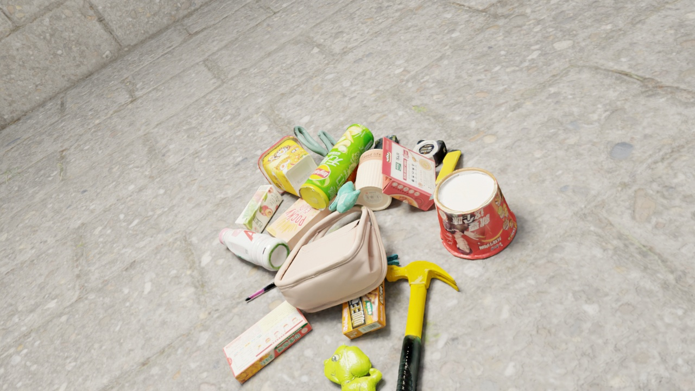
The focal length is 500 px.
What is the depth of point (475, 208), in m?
0.816
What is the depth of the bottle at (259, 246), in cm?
107.2
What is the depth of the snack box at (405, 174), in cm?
99.4
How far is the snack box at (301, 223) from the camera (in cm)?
110.0
